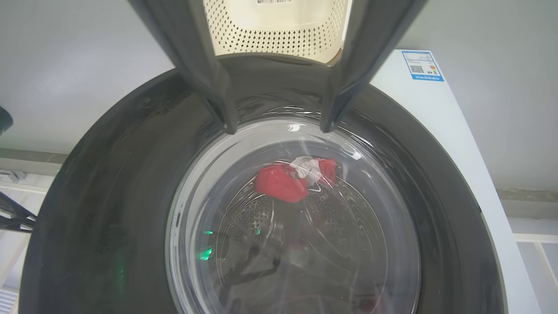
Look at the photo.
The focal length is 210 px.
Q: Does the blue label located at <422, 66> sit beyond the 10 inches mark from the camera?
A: Yes
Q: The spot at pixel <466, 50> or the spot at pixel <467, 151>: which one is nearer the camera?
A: The spot at pixel <467, 151>
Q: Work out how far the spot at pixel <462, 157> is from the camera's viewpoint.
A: Approx. 12.8 inches
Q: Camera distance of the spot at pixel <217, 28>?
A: Approx. 17.3 inches
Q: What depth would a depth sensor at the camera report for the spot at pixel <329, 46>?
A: Approx. 16.7 inches
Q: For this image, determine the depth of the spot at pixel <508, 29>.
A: Approx. 17.6 inches
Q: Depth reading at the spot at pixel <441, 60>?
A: Approx. 20.9 inches
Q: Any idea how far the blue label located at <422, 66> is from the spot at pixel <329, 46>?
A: Approx. 8.7 inches
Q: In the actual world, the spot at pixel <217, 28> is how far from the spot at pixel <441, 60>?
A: Approx. 21.9 inches
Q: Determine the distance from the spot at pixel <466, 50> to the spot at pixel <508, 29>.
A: Approx. 3.5 inches
